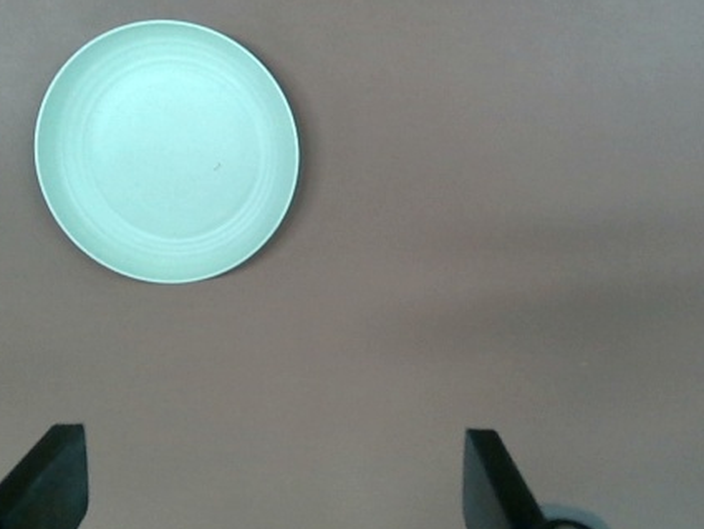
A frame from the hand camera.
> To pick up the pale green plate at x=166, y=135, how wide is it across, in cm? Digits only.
22.7
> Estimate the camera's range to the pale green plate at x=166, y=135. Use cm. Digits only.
57.2
